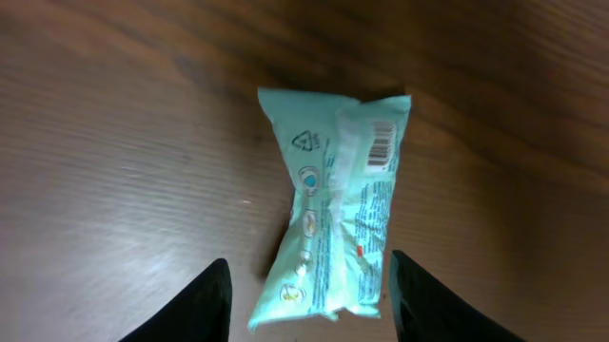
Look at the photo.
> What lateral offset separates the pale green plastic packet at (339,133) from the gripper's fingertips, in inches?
Right by 0.7 in
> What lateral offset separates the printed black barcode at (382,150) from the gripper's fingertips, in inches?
Right by 1.5 in
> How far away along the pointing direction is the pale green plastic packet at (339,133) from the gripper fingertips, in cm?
6.5 cm
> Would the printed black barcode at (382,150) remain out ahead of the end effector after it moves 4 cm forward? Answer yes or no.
Yes
